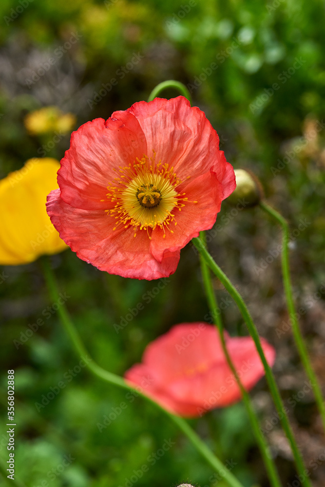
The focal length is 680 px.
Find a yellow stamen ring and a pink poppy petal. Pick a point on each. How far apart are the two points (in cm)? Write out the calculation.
Yellow stamen ring: at (145, 196), depth ≈ 28.5 cm
Pink poppy petal: at (107, 242), depth ≈ 27.8 cm
Offset across the image ≈ 2.5 cm
Depth offset = 28.5 − 27.8 = 0.7 cm
Distance = √(offset across the image² + depth offset²) = √(2.5² + 0.7²) = 2.6 cm
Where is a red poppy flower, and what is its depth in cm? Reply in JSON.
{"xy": [141, 187], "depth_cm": 28.6}
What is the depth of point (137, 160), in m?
0.28
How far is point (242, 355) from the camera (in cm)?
41.1
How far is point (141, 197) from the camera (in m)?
0.29
